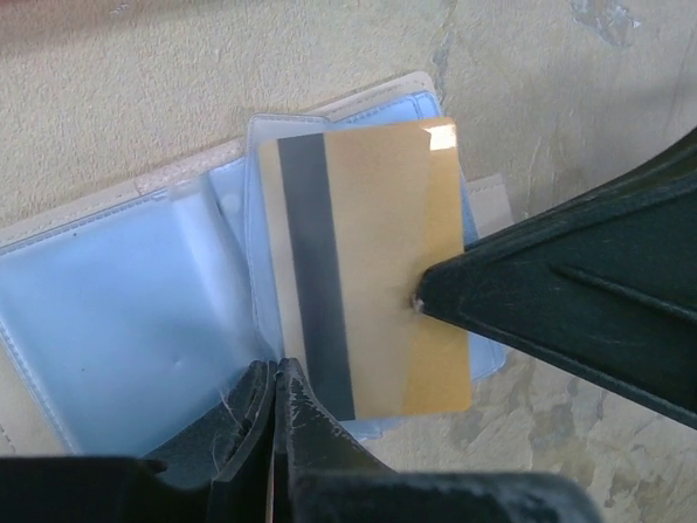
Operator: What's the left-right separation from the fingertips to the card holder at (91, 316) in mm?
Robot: Maybe 48 millimetres to the left.
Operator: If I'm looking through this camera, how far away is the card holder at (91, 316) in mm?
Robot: That's 132 millimetres.
